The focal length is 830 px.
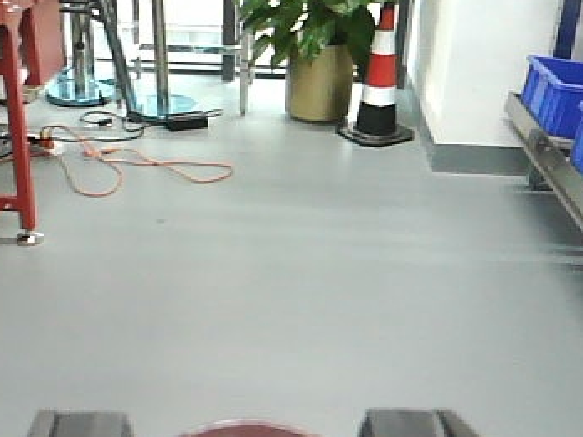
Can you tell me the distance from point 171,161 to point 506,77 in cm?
115.2

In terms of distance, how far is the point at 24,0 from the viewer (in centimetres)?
219.4

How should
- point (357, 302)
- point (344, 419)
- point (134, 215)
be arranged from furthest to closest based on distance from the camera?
point (134, 215) > point (357, 302) > point (344, 419)

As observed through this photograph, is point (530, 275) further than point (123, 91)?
No

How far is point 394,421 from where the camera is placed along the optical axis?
11.1cm

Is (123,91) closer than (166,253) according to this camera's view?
No

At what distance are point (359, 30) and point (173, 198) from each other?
99.1 centimetres

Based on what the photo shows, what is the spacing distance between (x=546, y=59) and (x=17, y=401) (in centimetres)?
175.8

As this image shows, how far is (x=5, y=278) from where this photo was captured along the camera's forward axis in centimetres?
217.8

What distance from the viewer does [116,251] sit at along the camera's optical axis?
7.628ft

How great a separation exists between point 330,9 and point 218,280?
1.317m

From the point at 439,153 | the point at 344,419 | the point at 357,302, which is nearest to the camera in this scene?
the point at 344,419

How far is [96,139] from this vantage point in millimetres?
3057

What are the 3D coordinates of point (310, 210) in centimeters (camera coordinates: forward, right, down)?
(260.2, 6.1, -2.6)

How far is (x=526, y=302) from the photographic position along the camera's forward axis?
2181mm

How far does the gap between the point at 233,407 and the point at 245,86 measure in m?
1.864

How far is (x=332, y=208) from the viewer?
2.619 meters

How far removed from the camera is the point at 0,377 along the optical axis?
1.811m

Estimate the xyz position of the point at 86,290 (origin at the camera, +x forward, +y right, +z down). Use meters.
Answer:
(2.142, -0.537, 0.189)

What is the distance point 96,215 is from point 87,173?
32.1 centimetres

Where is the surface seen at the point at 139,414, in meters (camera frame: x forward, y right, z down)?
(1.718, -0.318, 0.413)

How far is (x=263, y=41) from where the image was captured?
10.706 ft
